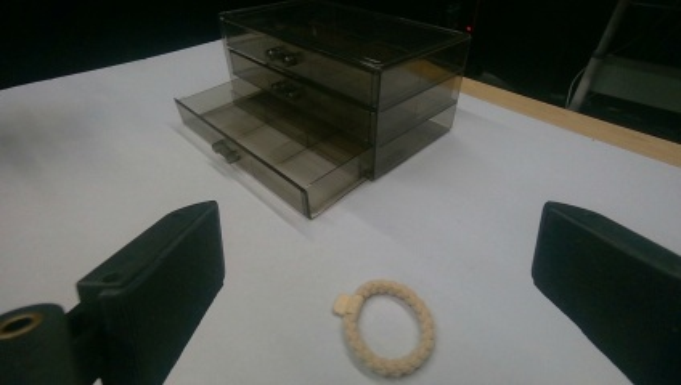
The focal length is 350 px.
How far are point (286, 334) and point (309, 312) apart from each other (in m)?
0.019

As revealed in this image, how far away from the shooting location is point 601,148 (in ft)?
1.183

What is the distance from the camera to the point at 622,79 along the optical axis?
144.0 centimetres

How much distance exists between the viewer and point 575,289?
0.261 feet

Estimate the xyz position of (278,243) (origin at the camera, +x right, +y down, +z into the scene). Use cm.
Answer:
(-4.6, 3.8, 26.3)

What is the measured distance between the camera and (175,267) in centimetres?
6.9

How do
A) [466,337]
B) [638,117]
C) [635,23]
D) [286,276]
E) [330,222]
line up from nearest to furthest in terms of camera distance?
[466,337] < [286,276] < [330,222] < [635,23] < [638,117]

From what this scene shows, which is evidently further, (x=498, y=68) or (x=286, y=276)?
(x=498, y=68)

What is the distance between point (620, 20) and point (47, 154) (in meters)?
1.732

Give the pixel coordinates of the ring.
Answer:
[389,329]

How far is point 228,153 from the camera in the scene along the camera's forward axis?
0.325 metres

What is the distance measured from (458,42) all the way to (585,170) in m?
0.171

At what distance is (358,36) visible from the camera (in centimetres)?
40.6

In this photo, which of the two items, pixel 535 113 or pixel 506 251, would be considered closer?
pixel 506 251

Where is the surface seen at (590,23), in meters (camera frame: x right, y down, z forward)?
(1.098, -0.744, 1.521)

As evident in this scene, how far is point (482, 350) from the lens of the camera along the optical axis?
0.647 ft

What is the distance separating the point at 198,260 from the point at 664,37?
79.41 inches

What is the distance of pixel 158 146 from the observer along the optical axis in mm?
368

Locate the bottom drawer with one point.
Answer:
[265, 156]
